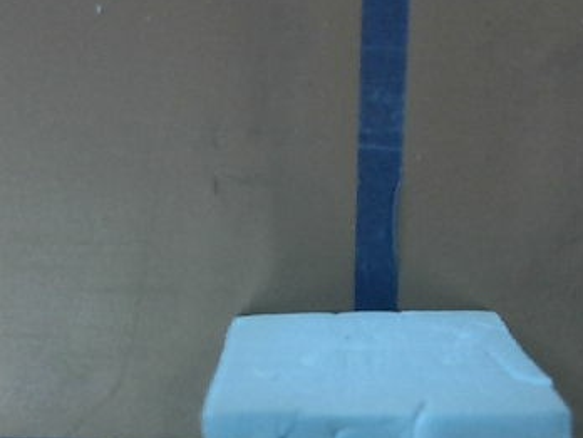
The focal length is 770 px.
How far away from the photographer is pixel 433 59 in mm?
170

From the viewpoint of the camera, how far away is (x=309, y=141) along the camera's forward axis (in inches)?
6.87

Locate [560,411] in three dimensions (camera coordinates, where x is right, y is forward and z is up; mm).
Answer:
(43, 122, -31)

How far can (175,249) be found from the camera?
0.591ft

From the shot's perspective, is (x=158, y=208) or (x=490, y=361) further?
(x=158, y=208)

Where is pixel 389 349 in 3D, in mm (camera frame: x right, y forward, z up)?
(20, 152, -26)

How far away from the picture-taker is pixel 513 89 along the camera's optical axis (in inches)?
6.71

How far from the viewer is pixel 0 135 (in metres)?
0.177

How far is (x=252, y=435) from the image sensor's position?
12.5cm

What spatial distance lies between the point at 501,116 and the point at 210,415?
93mm

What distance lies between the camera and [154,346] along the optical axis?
18.4 cm

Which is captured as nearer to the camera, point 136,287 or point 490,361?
point 490,361

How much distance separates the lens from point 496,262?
0.177 m

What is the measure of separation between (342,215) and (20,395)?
9.0cm

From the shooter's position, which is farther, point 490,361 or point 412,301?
point 412,301

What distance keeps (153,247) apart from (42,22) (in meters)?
0.054

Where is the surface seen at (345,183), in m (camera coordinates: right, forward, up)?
(0.012, 0.176, 0.008)

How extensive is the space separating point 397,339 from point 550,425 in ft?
0.140

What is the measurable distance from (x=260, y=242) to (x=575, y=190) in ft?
0.237

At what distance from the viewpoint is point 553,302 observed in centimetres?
17.8

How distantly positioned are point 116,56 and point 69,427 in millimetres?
89
